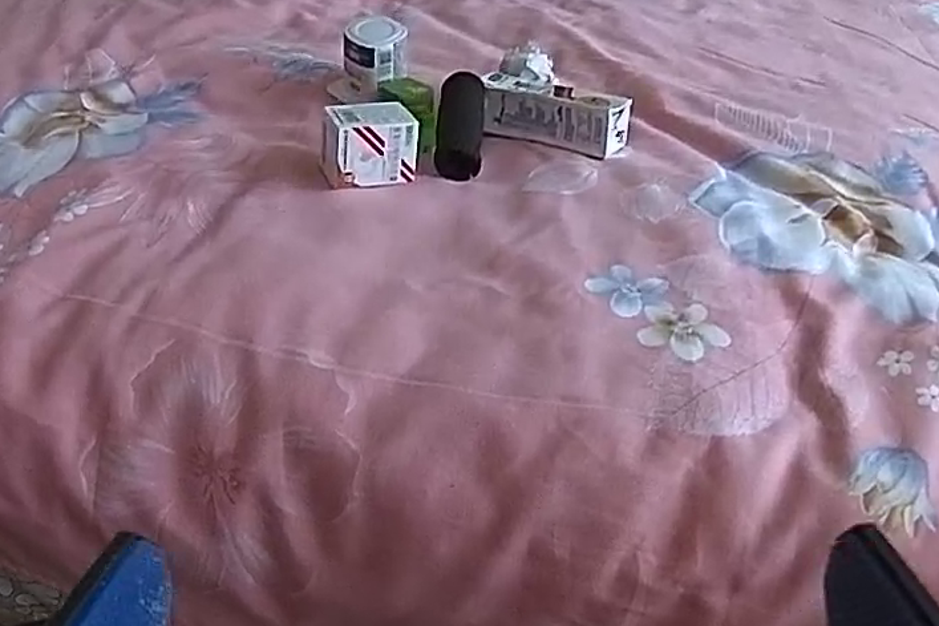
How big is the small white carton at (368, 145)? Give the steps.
Actual size ≈ 6.4 cm
Opposite edges: (323, 145), (419, 145)
Size in the image = 419 - 323 = 96 px
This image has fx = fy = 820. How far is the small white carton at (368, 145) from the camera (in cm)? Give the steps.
Distance = focal length × actual size / size in the image = 820 × 6.4 / 96 = 54.7 cm
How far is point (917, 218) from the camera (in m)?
0.562
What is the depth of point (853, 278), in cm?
49.3
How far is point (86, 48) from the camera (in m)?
0.742
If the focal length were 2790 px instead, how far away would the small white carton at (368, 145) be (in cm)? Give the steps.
Distance = focal length × actual size / size in the image = 2790 × 6.4 / 96 = 186.0 cm
